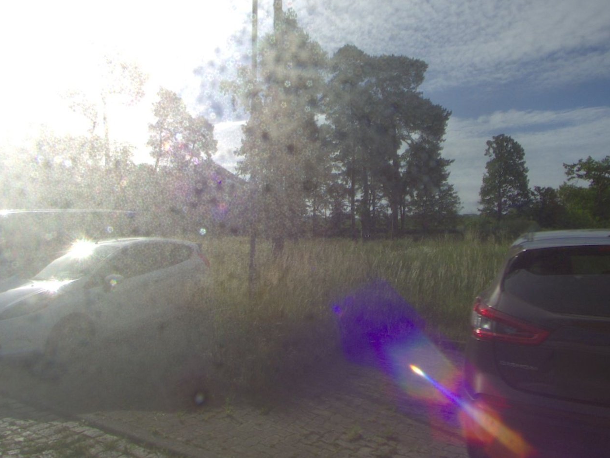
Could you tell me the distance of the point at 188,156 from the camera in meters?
71.0

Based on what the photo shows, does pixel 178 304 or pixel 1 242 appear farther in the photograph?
pixel 1 242

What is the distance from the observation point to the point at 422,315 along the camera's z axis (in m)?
7.69

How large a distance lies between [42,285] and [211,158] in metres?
61.0

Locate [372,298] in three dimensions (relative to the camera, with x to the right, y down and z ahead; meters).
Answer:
(1.12, 1.13, 8.14)

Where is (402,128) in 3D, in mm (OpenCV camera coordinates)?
(9296, -9337, 46940)

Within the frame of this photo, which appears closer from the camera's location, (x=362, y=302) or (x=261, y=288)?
(x=261, y=288)

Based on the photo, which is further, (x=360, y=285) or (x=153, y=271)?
(x=360, y=285)

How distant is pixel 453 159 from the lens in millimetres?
47266

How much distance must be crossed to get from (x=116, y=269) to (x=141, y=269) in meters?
0.61

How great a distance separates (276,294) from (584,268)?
13.8 ft

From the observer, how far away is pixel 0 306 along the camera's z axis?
5.40 meters

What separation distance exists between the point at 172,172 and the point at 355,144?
31617 millimetres

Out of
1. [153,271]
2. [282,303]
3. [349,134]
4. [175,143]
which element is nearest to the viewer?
[282,303]

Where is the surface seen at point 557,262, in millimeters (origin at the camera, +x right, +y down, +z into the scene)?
(1495, 193, 2952)

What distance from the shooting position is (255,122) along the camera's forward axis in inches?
263

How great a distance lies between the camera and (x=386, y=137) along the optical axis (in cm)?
5434

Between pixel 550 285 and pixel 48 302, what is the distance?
5.24 m

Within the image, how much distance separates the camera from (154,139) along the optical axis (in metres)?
69.2

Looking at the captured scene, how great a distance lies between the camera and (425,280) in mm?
9655

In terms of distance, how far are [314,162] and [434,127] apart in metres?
21.1

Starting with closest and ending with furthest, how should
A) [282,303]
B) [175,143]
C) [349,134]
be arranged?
[282,303] < [349,134] < [175,143]

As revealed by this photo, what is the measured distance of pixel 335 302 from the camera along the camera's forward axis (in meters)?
7.69
